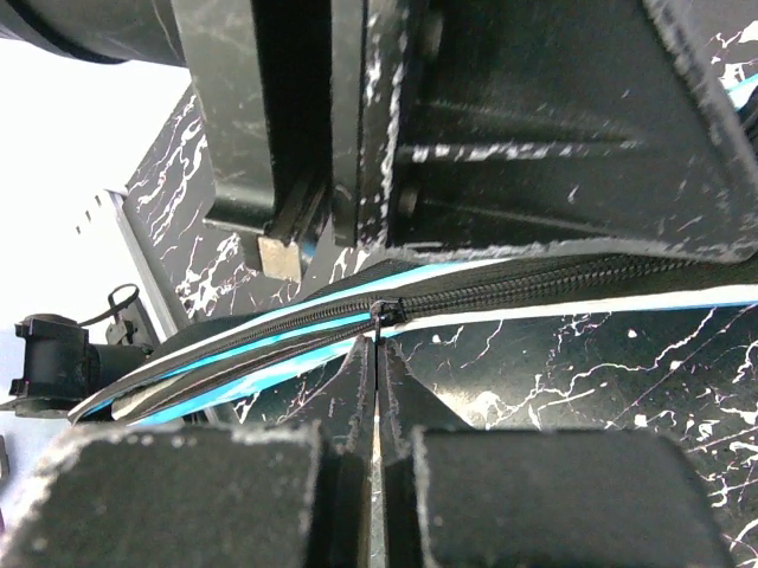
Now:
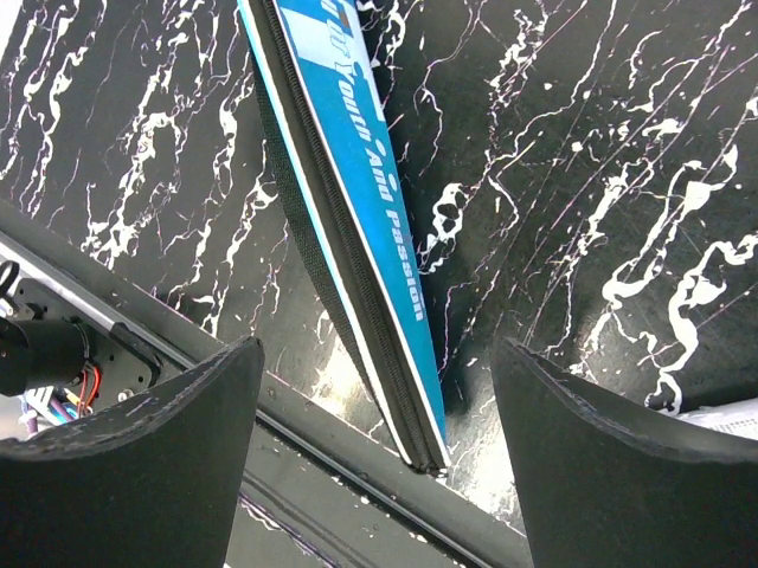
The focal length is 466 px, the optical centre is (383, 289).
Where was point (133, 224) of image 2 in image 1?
[216, 287]
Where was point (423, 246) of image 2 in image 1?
hidden
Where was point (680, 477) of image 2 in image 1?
on the gripper
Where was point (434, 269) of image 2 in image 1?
hidden
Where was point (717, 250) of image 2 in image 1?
out of view
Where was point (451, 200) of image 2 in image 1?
[482, 409]
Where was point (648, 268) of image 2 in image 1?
out of view
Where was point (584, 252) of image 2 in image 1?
hidden
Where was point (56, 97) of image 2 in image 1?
[200, 150]
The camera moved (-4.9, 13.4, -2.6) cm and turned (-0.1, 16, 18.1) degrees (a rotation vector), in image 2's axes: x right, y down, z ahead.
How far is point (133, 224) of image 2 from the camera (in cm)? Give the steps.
Same point in image 1: (216, 287)
Lens distortion: small
Without the rotation = (216, 287) rotated by (0.1, -16, -18.1) degrees = (60, 369)
Shift in y = 369 - 224 = 145 px
Pixels from centre = 369 - 289 = 80 px
Depth = (focal length × move down - pixels from centre × move ahead) / shift = (466 × 13.4 - 80 × (-2.6)) / 145 = (6244.4 - (-208)) / 145 = 6452.4 / 145 = 44.5 cm
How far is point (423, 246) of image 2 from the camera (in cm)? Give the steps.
Same point in image 1: hidden, so can't triangulate
Depth by eye ≈ 34.9 cm
